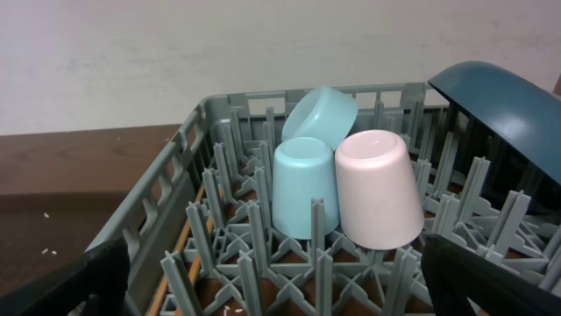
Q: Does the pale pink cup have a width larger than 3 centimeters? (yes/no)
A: Yes
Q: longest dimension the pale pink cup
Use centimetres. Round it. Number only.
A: 10
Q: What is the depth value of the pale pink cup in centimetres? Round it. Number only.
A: 22
